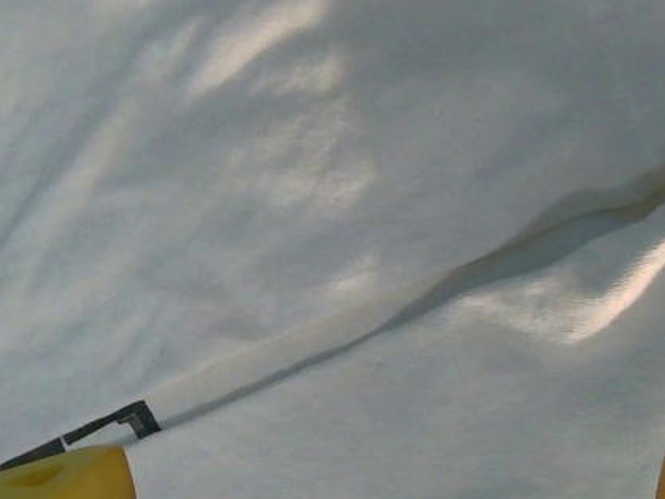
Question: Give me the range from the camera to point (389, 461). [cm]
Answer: Point (389, 461) sits about 17.8 cm away.

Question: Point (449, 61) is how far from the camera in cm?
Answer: About 15.5 cm from the camera.

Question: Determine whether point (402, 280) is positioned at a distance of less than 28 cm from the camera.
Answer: yep

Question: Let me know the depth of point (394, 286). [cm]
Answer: Depth: 17.0 cm.

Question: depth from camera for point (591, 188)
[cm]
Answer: I'd say 14.4 cm.

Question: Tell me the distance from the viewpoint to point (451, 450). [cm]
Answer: Around 16.9 cm.

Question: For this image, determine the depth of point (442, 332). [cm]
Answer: It's about 16.6 cm away.

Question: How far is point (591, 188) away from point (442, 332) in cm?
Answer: My estimate is 5.4 cm.

